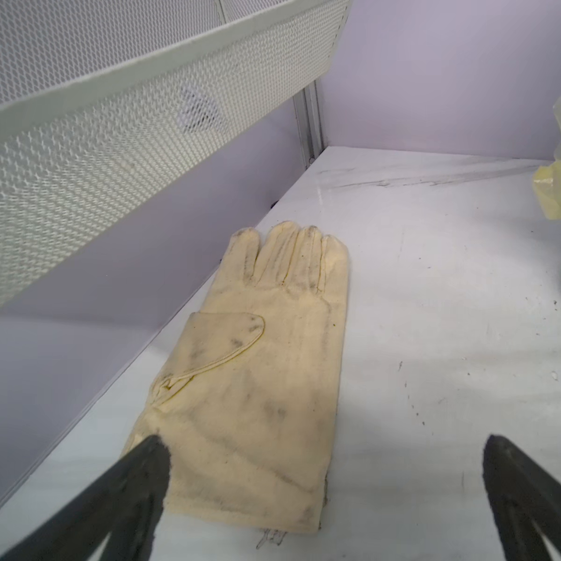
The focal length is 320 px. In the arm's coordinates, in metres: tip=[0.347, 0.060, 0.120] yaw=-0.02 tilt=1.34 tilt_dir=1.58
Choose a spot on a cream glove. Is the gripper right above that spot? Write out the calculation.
Cream glove: pixel (266, 349)
Where the gripper would land: (352, 546)
Gap right in the picture ≈ -0.057 m
Gap up in the picture ≈ 0.113 m
Picture right, in the arm's axes = (cos(yaw), sin(yaw)) = (cos(-0.02), sin(-0.02)) = (1.000, -0.020)
Picture up, in the arm's axes = (-sin(yaw), cos(yaw)) = (0.020, 1.000)
Move = gap right · picture right + gap up · picture up = -0.057 · (1.000, -0.020) + 0.113 · (0.020, 1.000) = (-0.055, 0.114) m
New position = tip + move = (0.347, 0.060) + (-0.055, 0.114) = (0.292, 0.174) m
Distance to move = √((-0.055)² + 0.114²) = 0.127 m
Lined up (within 0.02 m)? 0.127 ≥ 0.02, so no
